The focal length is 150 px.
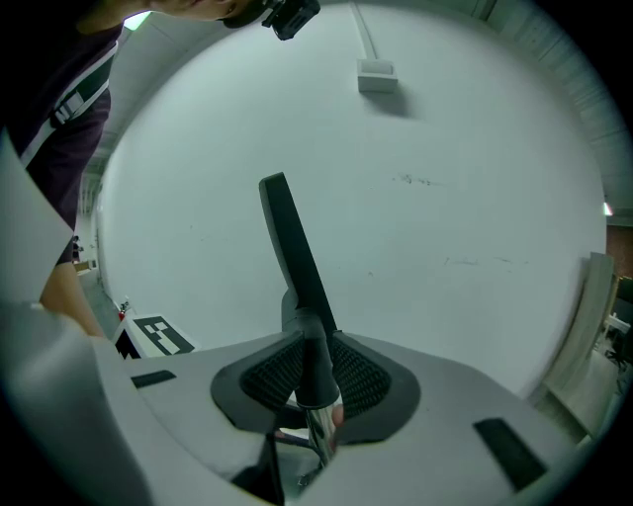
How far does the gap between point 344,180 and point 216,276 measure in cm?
38.9

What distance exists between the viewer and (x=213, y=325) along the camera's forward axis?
367mm

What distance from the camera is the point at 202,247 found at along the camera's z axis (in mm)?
355

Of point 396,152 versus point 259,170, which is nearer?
point 396,152

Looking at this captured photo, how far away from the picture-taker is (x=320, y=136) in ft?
0.870

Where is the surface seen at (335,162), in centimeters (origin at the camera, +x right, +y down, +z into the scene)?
(3.6, -18.0, 26.6)

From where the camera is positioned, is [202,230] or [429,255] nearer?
[429,255]

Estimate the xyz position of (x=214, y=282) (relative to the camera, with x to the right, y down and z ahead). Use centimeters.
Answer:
(-28.0, 7.7, 35.5)

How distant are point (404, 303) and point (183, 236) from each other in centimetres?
61.6

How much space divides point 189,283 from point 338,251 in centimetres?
46.0

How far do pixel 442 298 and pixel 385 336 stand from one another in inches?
5.66

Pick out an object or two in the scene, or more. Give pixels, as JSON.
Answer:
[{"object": "nozzle", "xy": [290, 243]}]

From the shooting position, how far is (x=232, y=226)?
330mm

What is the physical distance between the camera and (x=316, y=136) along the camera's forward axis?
267 millimetres

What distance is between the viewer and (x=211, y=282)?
0.357m

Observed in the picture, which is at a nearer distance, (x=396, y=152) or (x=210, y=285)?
(x=396, y=152)

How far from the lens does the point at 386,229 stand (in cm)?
26.0

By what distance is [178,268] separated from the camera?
38.8 centimetres
